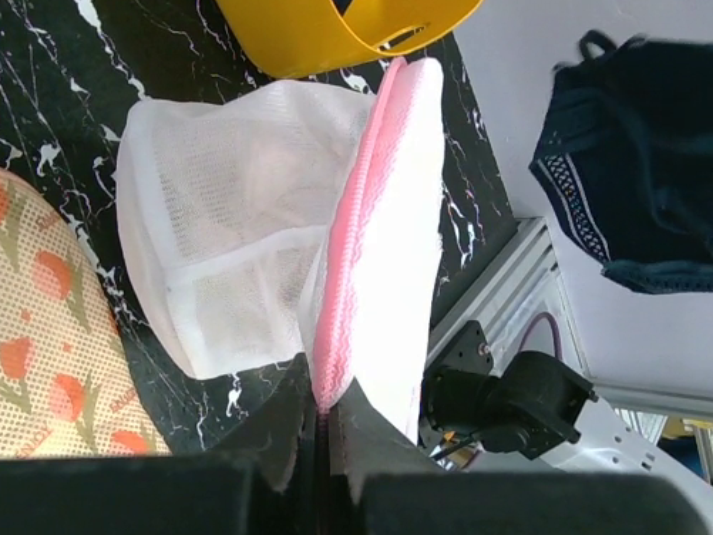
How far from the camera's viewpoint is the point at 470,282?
0.663 metres

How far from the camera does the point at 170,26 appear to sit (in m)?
0.389

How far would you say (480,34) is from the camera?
0.638m

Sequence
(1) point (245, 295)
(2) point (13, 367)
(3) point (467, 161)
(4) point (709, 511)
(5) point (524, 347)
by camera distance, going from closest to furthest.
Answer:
1. (1) point (245, 295)
2. (2) point (13, 367)
3. (4) point (709, 511)
4. (3) point (467, 161)
5. (5) point (524, 347)

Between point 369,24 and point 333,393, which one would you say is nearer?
point 333,393

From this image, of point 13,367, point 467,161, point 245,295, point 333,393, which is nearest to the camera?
point 333,393

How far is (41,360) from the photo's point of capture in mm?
300

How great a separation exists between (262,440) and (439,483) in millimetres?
56

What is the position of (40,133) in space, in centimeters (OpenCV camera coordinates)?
(-18.9, -8.1, 32.6)

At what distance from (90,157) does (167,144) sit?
144 mm

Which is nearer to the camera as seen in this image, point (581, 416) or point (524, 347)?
point (581, 416)

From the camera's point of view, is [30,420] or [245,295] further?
[30,420]

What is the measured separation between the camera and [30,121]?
0.323 m

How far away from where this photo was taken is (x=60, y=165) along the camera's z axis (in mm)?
334

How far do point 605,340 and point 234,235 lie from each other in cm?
74.2

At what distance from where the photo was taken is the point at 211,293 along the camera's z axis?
8.60 inches

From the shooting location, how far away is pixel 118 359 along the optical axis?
1.108ft

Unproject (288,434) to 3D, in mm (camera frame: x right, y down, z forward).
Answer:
(-11, 26, 86)

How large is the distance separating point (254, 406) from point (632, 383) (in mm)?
639

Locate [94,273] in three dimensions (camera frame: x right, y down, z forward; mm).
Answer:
(-161, 4, 334)

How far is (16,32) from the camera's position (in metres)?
0.320

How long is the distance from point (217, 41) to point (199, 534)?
0.436 m

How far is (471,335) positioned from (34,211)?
1.511 ft
